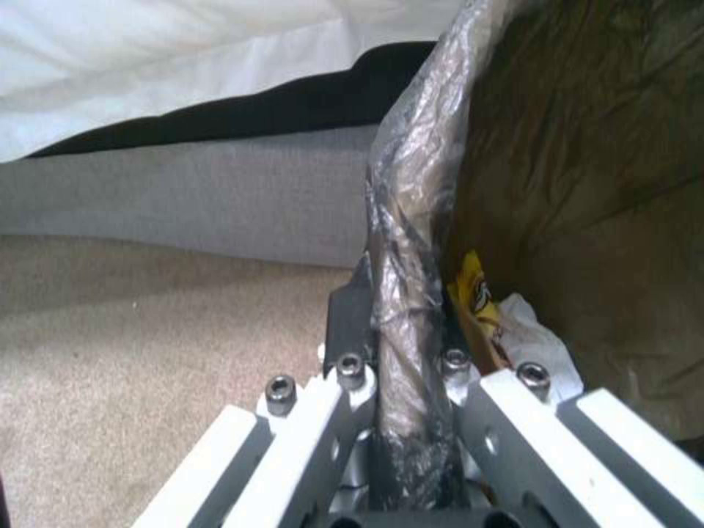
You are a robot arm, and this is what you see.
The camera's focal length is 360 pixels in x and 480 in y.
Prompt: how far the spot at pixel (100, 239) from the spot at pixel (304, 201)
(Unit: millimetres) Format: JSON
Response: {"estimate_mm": 366}

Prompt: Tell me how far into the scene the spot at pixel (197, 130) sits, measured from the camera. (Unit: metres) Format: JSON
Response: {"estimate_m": 0.413}

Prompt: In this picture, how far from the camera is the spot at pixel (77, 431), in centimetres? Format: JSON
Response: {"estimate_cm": 45.7}

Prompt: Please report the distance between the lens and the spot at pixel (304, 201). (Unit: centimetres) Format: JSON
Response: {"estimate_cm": 49.9}

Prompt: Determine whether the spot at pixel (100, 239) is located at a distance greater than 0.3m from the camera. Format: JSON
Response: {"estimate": true}

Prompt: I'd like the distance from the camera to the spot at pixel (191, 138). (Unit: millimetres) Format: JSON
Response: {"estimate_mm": 421}

